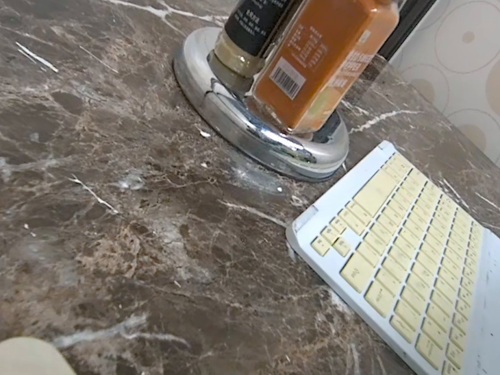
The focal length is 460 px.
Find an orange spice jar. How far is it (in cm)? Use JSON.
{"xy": [341, 26], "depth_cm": 25.6}
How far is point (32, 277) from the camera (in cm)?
15.9
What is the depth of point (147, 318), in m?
0.172
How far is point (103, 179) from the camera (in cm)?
21.1
